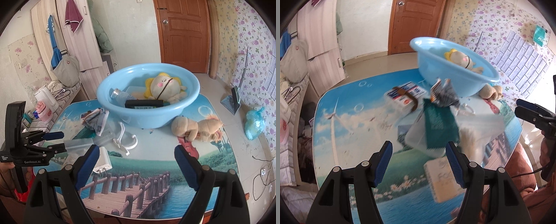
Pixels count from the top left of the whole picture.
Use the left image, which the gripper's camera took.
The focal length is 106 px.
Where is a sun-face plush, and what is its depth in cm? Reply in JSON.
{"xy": [165, 86], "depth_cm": 24.1}
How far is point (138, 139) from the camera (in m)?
0.237
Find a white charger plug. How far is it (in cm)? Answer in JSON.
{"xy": [103, 162], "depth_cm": 17.8}
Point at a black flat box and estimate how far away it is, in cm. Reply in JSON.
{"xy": [144, 104], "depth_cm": 23.1}
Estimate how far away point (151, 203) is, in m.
0.133
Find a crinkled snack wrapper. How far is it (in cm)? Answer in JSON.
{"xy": [94, 122], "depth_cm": 20.7}
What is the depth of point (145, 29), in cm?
111.0
